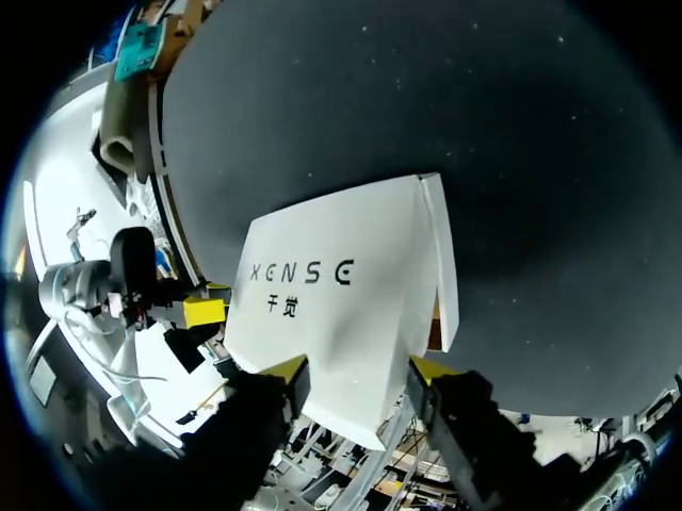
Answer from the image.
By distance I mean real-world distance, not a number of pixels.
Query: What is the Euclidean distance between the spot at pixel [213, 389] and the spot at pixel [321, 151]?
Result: Straight line: 3564 millimetres.
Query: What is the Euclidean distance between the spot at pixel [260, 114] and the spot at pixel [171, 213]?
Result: Straight line: 1155 millimetres.
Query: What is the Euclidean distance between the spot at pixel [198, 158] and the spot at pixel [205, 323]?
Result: Straight line: 341 millimetres.
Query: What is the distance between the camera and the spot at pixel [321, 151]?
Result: It's about 185 millimetres away.
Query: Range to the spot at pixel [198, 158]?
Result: I'd estimate 310 millimetres.
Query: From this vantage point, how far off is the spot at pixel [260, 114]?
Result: That's 195 millimetres.
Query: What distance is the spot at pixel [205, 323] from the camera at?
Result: Estimated at 172 millimetres.
